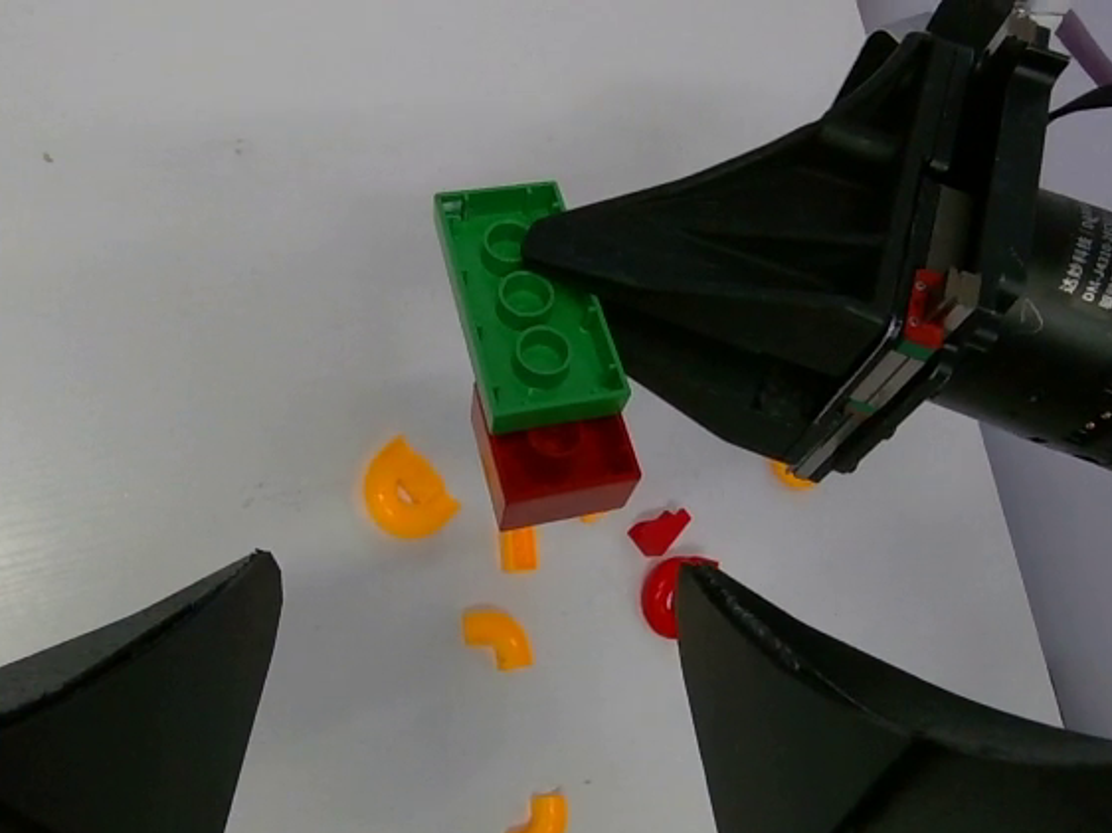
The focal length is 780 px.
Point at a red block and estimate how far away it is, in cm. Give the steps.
Location: (551, 473)
Edge pixels: (484, 461), (626, 432)
Size in the image = √((626 - 484)² + (461 - 432)²) = 145 px
Real size ≈ 3.3 cm
Distance = focal length × real size / size in the image = 780 × 3.3 / 145 = 17.8 cm
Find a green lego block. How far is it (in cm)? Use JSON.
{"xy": [537, 335], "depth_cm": 17.4}
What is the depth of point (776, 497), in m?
0.50
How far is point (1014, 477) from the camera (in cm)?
64.0
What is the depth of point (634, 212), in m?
0.18
